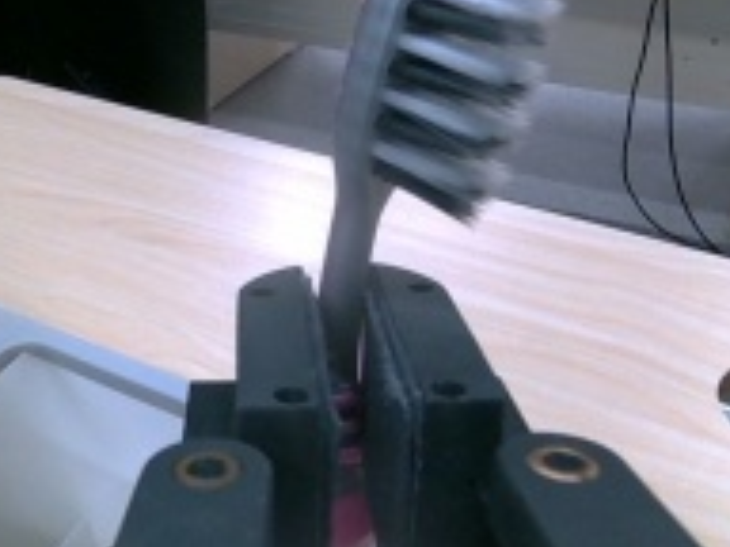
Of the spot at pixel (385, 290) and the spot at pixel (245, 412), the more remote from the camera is the spot at pixel (385, 290).
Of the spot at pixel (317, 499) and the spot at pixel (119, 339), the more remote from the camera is the spot at pixel (119, 339).
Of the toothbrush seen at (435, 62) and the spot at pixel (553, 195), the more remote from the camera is the spot at pixel (553, 195).
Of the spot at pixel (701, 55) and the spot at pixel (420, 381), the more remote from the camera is the spot at pixel (701, 55).
